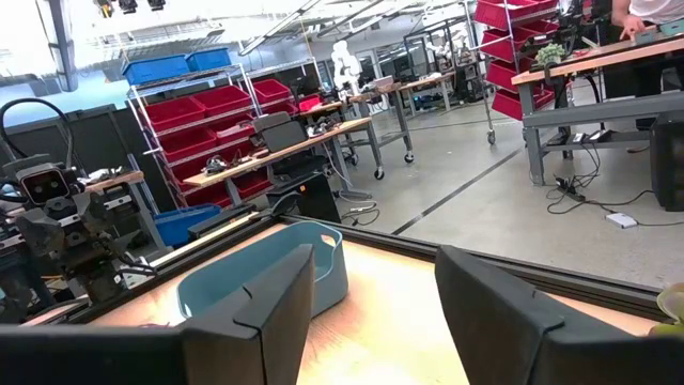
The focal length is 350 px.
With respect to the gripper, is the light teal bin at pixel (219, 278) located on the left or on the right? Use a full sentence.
To reach the light teal bin at pixel (219, 278), the hand has to go left.
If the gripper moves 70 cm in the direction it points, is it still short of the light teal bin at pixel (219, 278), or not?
no
